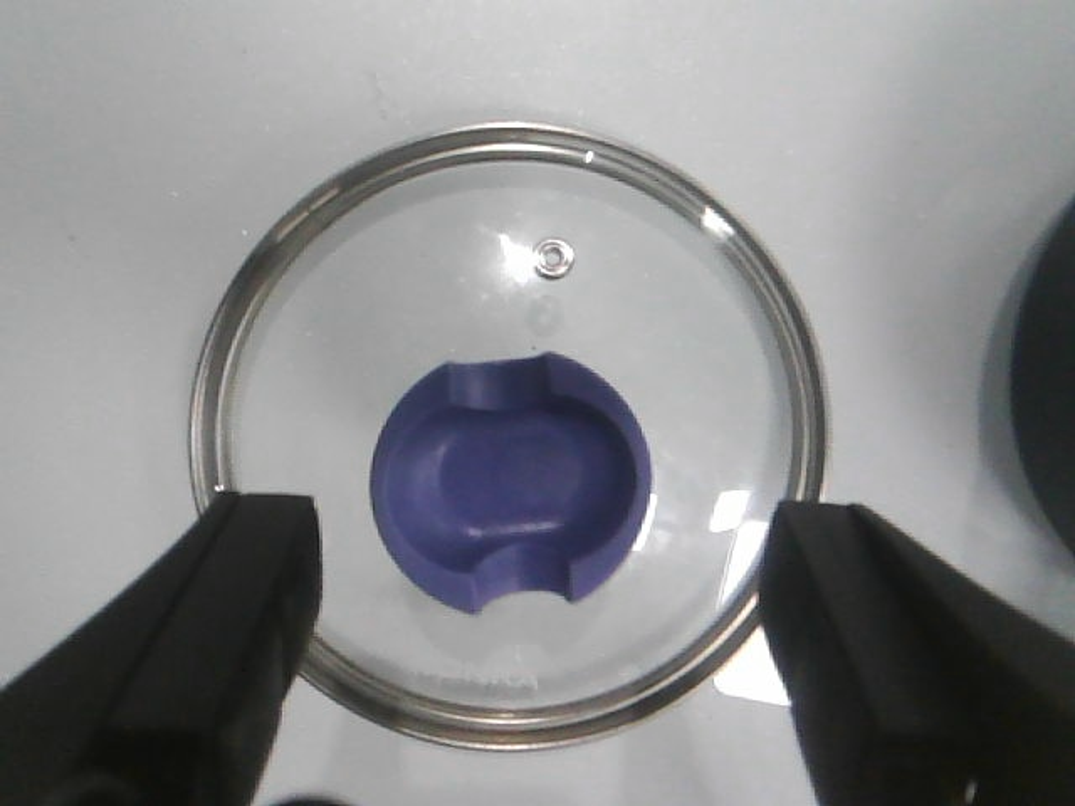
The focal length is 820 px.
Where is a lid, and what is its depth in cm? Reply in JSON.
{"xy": [531, 373], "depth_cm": 17.9}
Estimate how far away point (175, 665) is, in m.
0.076
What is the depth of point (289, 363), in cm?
23.0
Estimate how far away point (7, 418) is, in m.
0.230
